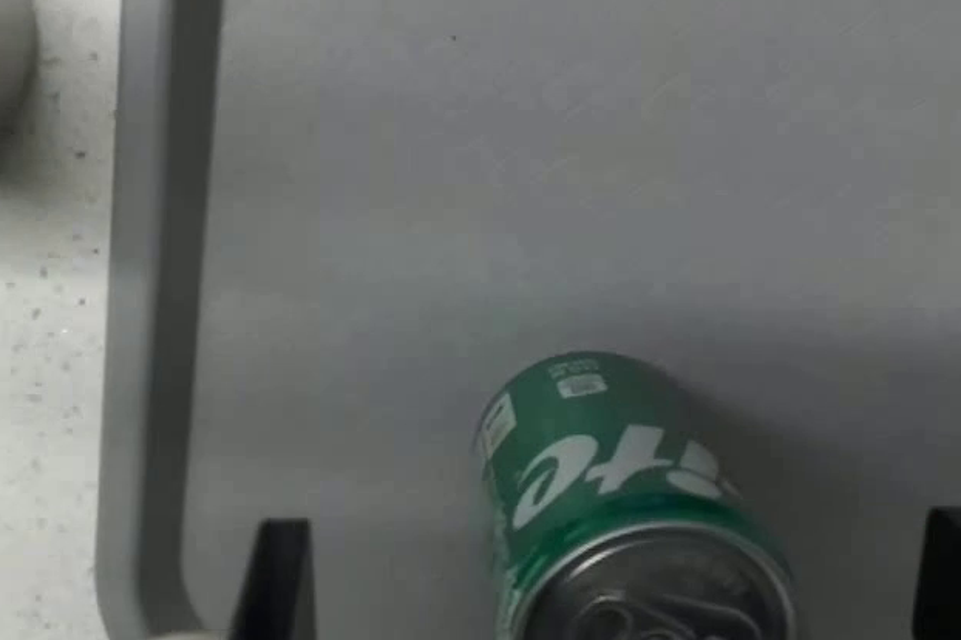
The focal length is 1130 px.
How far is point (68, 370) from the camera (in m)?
0.298
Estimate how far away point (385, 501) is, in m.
0.308
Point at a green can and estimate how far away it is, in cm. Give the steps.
Location: (634, 561)
Endpoints: (497, 576), (772, 546)
Apparent size = √((772 − 497)² + (576 − 546)²) = 277 px
Actual size ≈ 5.0 cm
Depth = focal length × actual size / apparent size = 1130 × 5.0 / 277 = 20.4 cm
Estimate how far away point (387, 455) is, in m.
0.303
